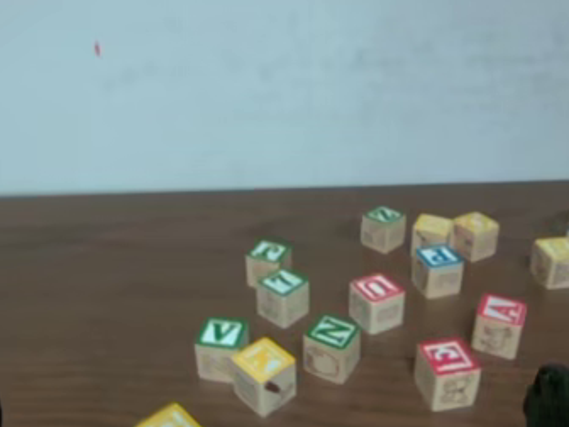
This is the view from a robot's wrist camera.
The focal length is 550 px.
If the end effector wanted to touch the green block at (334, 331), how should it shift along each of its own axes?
5.2 cm to the right; 16.9 cm down; 22.3 cm forward

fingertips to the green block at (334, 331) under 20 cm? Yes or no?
no

